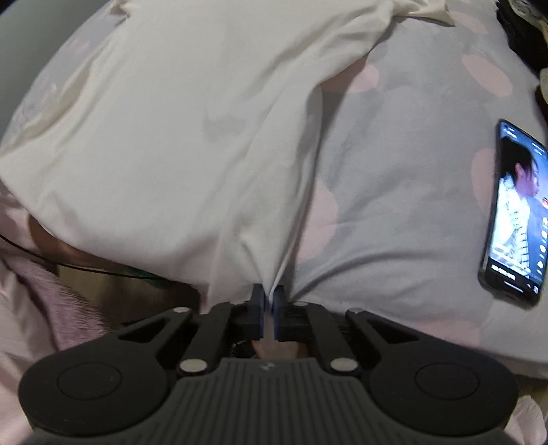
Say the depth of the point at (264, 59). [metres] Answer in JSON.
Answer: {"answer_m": 0.222}
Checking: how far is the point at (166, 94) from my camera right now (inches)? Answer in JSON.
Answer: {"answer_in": 8.9}
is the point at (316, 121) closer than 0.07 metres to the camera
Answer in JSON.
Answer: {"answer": false}
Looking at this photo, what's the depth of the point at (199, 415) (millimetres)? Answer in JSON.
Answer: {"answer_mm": 40}
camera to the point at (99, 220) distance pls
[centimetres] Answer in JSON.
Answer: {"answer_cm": 21.3}
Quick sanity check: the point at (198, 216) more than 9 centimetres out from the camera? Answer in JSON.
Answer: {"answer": true}
